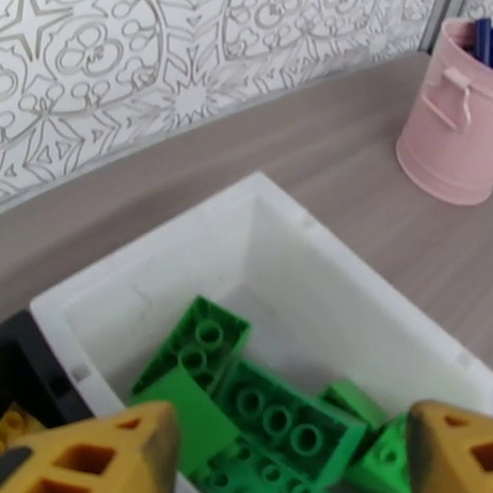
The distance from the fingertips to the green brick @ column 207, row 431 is 0.100 metres.
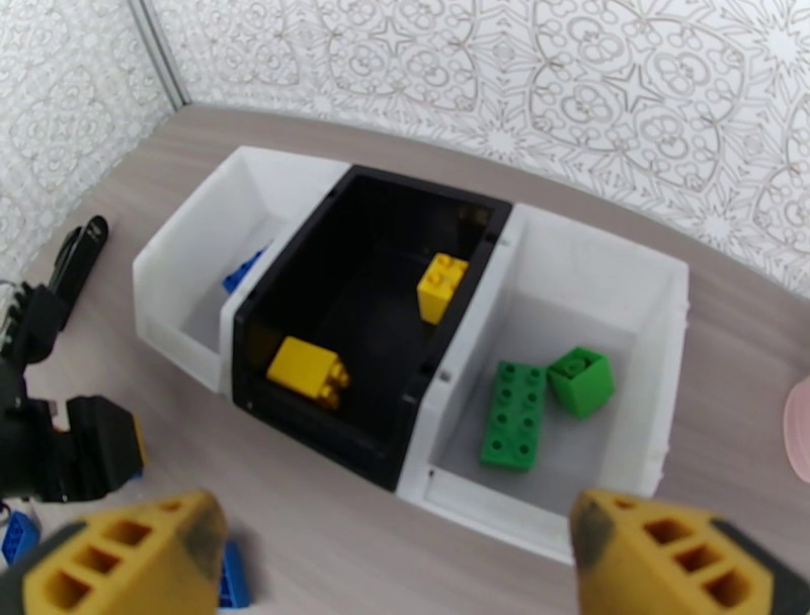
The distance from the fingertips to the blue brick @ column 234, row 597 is 0.189 metres.
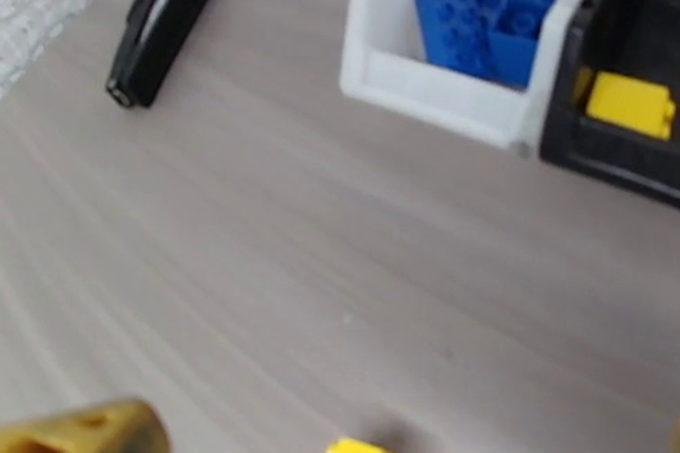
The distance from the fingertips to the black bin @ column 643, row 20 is 0.326 metres.
